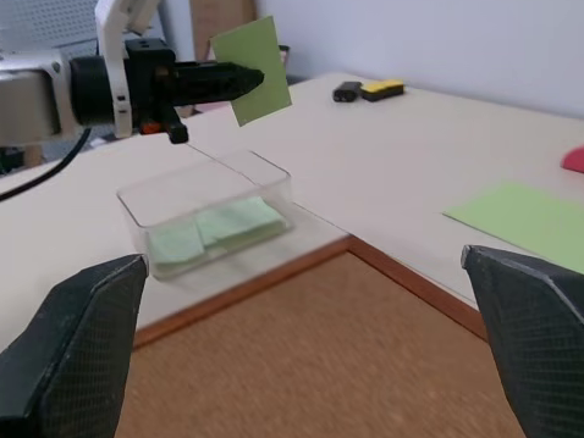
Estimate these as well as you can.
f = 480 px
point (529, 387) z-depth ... 3.2 inches.
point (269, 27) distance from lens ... 13.2 inches.
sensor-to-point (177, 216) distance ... 17.9 inches.
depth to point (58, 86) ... 11.0 inches.
